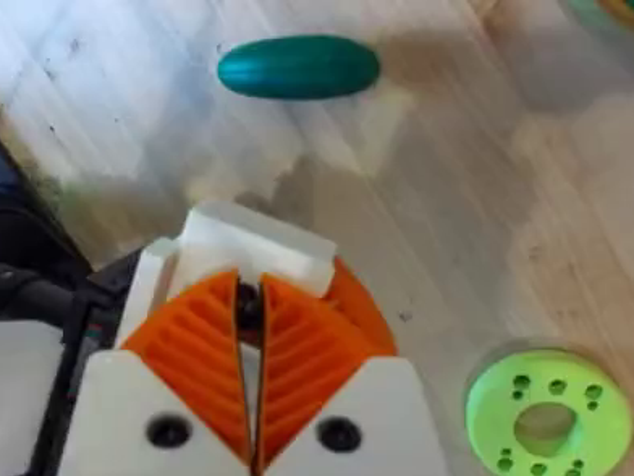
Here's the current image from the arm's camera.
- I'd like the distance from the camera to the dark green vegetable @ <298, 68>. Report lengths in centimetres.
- I'd estimate 31.8 cm.
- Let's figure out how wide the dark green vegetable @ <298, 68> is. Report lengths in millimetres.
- Something like 33 mm.
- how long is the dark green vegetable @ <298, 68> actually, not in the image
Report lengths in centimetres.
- It's about 9.0 cm long.
